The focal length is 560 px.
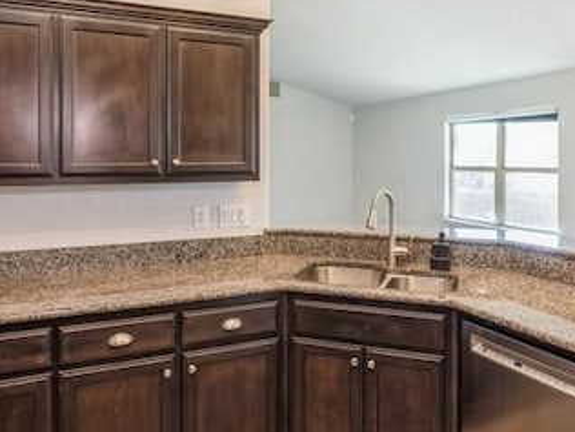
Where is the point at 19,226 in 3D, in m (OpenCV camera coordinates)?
(-1.24, 0.04, 2.62)

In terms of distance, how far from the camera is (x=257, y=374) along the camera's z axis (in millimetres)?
2504

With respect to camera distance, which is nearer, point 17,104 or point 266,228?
point 17,104

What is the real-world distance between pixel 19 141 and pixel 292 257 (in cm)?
145

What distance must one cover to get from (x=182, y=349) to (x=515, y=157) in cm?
491

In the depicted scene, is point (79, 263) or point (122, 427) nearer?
point (122, 427)

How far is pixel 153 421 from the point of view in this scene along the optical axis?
2.32 meters

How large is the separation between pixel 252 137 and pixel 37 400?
1.44m

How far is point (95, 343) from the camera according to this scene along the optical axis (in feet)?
7.15

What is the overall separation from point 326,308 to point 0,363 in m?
1.26

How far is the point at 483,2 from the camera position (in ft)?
13.7

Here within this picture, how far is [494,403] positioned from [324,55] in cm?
507

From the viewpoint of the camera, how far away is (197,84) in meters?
2.61

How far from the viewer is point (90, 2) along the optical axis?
2361 millimetres

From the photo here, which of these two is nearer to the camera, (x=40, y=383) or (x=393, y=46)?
(x=40, y=383)

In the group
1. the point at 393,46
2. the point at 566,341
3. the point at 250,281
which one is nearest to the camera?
the point at 566,341

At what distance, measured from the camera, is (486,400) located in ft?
6.94

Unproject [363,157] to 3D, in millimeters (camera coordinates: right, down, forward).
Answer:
(1179, -930, 8689)

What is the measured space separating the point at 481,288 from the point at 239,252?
1248 mm

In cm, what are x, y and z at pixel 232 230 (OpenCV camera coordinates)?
(-30, 7, 302)

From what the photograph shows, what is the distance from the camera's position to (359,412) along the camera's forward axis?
245cm

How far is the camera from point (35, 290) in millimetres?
2341

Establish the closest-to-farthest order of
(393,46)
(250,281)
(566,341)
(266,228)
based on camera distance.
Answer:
(566,341)
(250,281)
(266,228)
(393,46)
